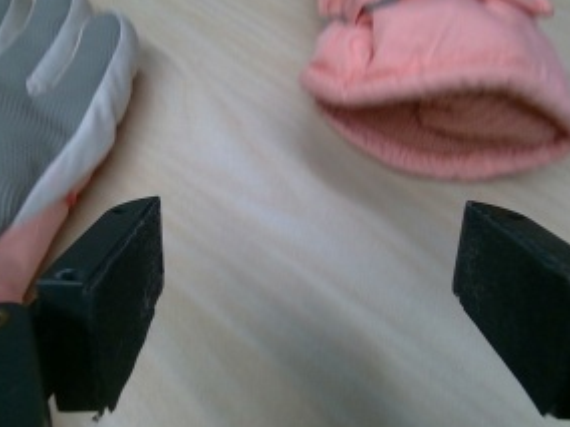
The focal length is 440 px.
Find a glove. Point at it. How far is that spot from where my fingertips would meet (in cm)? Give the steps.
Where the fingertips would meet: pixel (300, 225), depth ≈ 11.2 cm
Glove: pixel (434, 77), depth ≈ 13.2 cm
Ahead = object depth − fingertip depth = 13.2 − 11.2 = 2.0 cm
Right of the fingertips ≈ 4.3 cm
Down from the fingertips ≈ -4.4 cm
Distance = √(ahead² + right² + down²) = √(2.0² + 4.3² + (-4.4)²) = 6.5 cm
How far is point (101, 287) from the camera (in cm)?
6.7
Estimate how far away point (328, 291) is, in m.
0.151
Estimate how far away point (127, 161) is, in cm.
18.0
